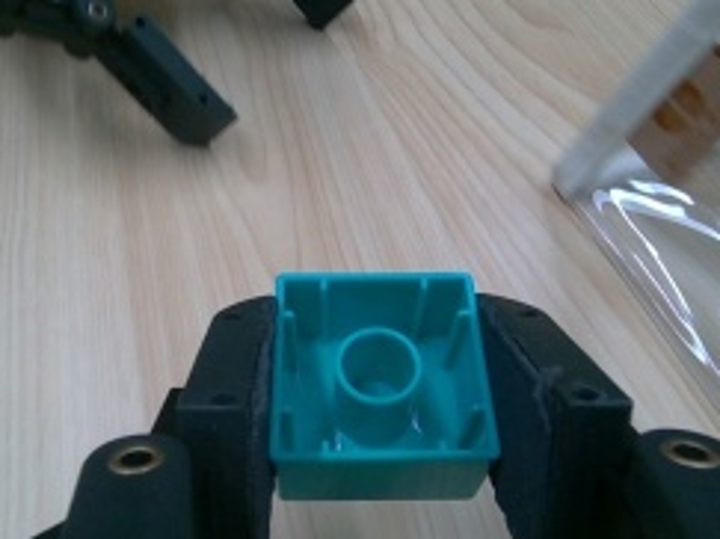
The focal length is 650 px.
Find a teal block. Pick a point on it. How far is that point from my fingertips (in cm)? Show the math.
Where the fingertips would meet: pixel (373, 339), depth ≈ 11.2 cm
Teal block: pixel (380, 407), depth ≈ 8.6 cm
Ahead = object depth − fingertip depth = 8.6 − 11.2 = -2.6 cm
Right of the fingertips ≈ -0.1 cm
Down from the fingertips ≈ 0.7 cm
Straight-line distance = √(ahead² + right² + down²) = √((-2.6)² + (-0.1)² + 0.7²) = 2.7 cm
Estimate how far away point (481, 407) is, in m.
0.086
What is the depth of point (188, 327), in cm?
16.9
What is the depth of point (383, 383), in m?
0.097
